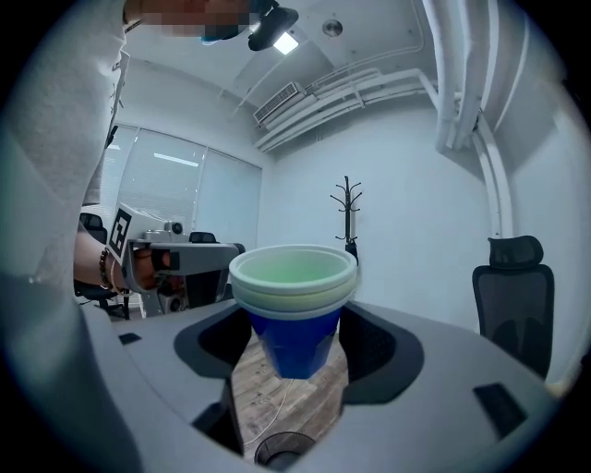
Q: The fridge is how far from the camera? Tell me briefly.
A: This photo doesn't show any fridge.
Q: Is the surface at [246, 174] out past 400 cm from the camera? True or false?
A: false
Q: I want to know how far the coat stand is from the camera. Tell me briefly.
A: I'd estimate 148 cm.
